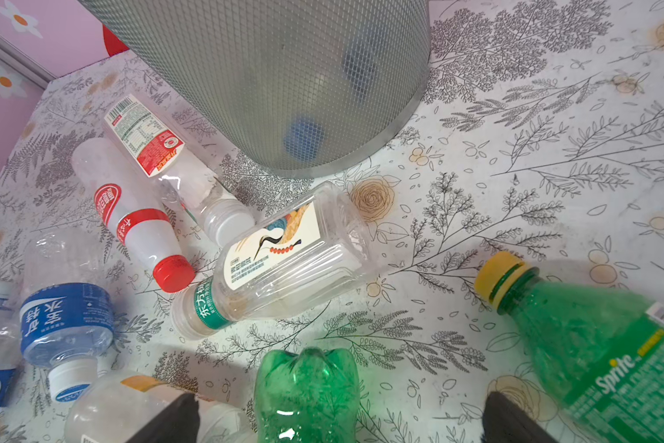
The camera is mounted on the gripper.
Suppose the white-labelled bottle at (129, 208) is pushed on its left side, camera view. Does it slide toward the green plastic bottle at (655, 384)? yes
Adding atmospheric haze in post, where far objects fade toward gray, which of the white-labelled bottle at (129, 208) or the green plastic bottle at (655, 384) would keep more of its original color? the green plastic bottle
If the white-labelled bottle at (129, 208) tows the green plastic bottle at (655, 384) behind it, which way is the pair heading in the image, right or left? left
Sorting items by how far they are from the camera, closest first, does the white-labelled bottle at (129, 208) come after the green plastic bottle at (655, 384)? yes
